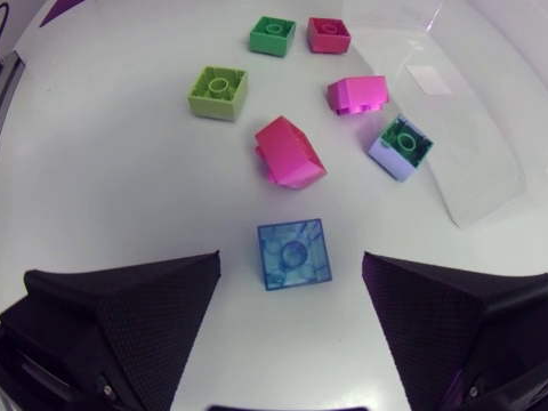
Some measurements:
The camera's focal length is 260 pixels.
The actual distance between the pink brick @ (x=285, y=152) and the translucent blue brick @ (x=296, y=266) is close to 6cm.
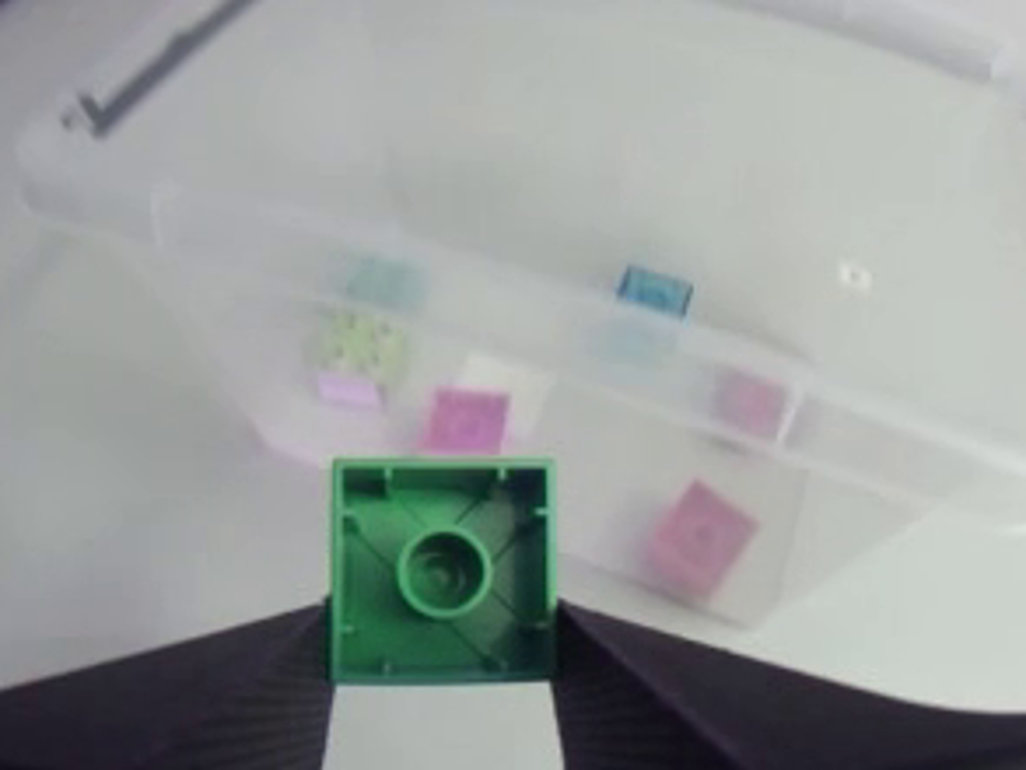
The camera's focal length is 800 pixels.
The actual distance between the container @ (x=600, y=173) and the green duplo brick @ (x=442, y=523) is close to 24cm.
